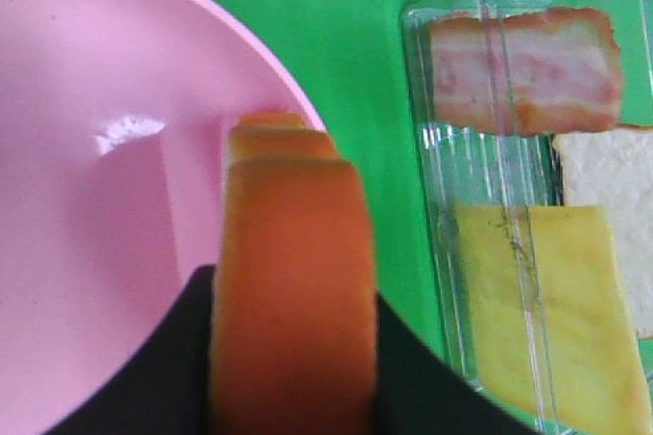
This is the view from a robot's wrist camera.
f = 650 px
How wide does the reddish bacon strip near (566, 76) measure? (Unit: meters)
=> 0.043 m.
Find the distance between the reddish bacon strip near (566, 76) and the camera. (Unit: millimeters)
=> 223 mm.
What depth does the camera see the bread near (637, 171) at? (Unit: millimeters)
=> 314 mm.
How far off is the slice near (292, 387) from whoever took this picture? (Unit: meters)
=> 0.076 m.
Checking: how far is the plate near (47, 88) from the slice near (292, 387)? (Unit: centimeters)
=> 13.6 cm.
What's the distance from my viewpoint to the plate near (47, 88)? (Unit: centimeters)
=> 18.6 cm.
